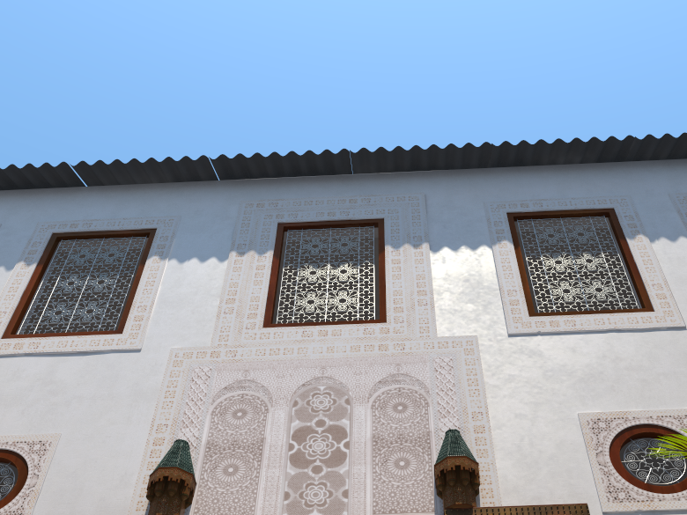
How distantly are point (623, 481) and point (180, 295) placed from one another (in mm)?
2532

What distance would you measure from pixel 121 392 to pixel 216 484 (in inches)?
31.8

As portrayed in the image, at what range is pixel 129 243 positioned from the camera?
483 cm

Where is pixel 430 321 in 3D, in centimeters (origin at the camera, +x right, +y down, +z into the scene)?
(45, 33, 399)

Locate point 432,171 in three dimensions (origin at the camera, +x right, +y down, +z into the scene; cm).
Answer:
(59, -55, 522)

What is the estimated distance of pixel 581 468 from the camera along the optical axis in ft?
10.3

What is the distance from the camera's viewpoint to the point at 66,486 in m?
3.30

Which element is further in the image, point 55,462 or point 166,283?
point 166,283

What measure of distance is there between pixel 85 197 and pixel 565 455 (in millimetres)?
3540

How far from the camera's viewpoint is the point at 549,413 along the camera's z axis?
135 inches

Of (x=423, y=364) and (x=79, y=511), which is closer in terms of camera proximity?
(x=79, y=511)

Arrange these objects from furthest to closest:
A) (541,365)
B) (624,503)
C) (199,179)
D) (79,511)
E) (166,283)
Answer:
(199,179), (166,283), (541,365), (79,511), (624,503)

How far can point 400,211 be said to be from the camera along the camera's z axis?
484cm

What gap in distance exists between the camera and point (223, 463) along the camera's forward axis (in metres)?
3.33

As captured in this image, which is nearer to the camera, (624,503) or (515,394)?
(624,503)

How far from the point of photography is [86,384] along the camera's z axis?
3.82m

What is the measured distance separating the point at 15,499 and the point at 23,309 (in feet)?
4.50

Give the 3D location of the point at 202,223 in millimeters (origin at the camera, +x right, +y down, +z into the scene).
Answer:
(-863, -199, 4913)

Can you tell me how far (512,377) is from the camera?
11.9ft

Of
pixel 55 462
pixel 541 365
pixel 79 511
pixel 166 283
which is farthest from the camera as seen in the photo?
pixel 166 283

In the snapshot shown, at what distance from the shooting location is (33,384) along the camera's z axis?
3853mm

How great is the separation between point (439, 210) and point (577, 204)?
84 cm

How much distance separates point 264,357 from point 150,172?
6.47 feet
